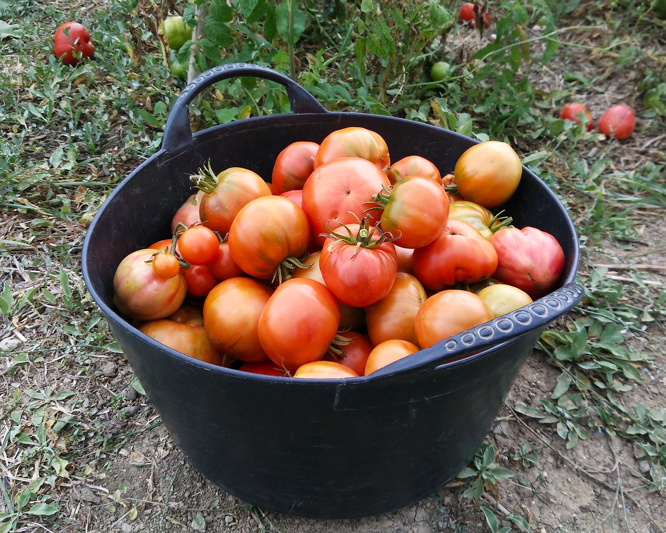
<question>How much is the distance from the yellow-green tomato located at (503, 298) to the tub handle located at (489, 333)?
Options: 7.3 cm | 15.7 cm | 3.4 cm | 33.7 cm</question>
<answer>15.7 cm</answer>
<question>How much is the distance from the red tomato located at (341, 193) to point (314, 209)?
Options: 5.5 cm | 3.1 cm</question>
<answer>3.1 cm</answer>
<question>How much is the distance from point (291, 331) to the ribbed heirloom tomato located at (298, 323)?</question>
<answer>0.9 cm.</answer>
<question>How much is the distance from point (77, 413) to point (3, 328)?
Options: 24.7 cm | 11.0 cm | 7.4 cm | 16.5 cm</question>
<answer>16.5 cm</answer>
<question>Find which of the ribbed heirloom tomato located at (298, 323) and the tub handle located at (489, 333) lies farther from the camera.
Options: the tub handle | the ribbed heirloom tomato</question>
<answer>the ribbed heirloom tomato</answer>
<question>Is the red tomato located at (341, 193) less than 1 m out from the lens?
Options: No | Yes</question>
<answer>Yes</answer>
